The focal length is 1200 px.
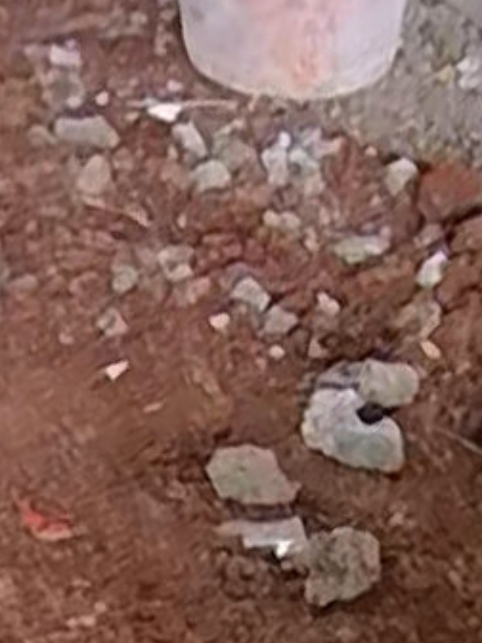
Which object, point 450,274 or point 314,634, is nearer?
point 314,634

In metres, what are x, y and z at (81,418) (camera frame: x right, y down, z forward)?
(-0.095, 0.058, 0.726)

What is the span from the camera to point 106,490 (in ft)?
2.202

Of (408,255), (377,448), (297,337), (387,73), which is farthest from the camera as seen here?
(387,73)

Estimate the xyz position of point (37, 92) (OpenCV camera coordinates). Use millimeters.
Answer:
(-173, -193, 1084)

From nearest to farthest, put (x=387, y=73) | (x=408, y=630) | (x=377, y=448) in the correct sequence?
(x=408, y=630), (x=377, y=448), (x=387, y=73)

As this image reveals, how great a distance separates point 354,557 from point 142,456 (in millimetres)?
163

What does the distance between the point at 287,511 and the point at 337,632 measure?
0.259 ft

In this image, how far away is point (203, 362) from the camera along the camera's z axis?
759 millimetres

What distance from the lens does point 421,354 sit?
74.7cm

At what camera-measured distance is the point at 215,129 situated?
1.036 metres

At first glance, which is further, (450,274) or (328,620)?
(450,274)

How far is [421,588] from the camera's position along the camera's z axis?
588mm

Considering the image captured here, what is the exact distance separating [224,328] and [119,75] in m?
0.405

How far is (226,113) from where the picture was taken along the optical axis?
1055mm

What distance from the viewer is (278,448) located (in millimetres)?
683

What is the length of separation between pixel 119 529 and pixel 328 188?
395mm

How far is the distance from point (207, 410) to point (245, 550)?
4.87 inches

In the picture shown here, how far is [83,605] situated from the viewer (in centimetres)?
59.4

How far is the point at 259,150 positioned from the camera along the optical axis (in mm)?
989

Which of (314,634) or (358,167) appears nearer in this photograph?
(314,634)

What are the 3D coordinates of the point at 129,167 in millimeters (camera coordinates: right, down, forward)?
(-86, -118, 975)

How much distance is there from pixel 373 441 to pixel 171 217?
0.329 meters
